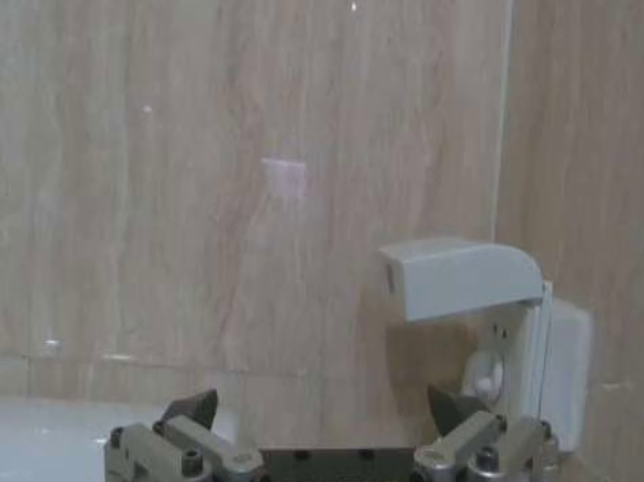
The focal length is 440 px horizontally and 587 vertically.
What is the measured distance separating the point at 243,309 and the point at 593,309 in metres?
0.321

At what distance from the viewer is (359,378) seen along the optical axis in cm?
47.1

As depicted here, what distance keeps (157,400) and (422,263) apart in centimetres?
29.8

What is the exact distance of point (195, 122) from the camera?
1.500ft

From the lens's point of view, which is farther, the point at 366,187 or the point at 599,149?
the point at 366,187

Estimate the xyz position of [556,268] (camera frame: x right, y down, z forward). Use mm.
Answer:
(219, 20, 416)

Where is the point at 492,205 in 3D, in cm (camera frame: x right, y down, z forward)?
(19.4, -3.0, 50.8)

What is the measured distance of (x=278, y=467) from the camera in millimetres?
130

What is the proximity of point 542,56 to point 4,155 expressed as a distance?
1.791 feet

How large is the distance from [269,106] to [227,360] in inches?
8.13

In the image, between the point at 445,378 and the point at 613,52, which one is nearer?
the point at 613,52

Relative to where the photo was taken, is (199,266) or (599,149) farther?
(199,266)

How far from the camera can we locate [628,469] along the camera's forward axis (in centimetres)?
32.6

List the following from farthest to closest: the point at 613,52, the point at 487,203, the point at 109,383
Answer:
the point at 487,203
the point at 109,383
the point at 613,52

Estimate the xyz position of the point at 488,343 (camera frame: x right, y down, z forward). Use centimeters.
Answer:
(14.5, 6.8, 38.5)

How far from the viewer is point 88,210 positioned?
1.430ft

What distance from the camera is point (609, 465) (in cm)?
34.3

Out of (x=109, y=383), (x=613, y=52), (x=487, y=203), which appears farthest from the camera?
(x=487, y=203)

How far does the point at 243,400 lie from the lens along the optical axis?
0.451m

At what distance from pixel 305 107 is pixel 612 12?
0.911 feet

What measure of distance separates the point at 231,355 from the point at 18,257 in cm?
22.4

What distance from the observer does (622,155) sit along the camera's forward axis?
1.144 feet

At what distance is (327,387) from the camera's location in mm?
465
